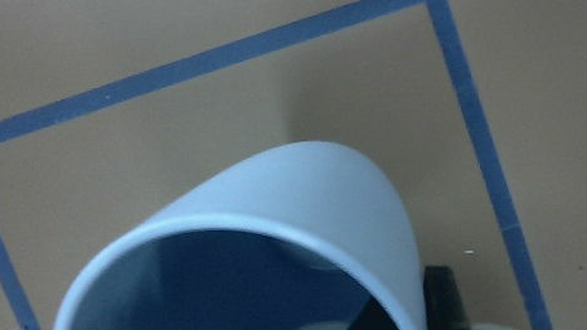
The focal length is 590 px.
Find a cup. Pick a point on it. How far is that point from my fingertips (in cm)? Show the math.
Where the fingertips would meet: at (412, 302), depth ≈ 15.9 cm
Cup: at (176, 280), depth ≈ 18.0 cm
Ahead = object depth − fingertip depth = 18.0 − 15.9 = 2.1 cm
Right of the fingertips ≈ -7.1 cm
Down from the fingertips ≈ -0.2 cm
Straight-line distance = √(ahead² + right² + down²) = √(2.1² + (-7.1)² + (-0.2)²) = 7.4 cm
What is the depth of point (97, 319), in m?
0.15
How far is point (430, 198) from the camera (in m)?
0.29
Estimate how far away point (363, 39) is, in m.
0.28
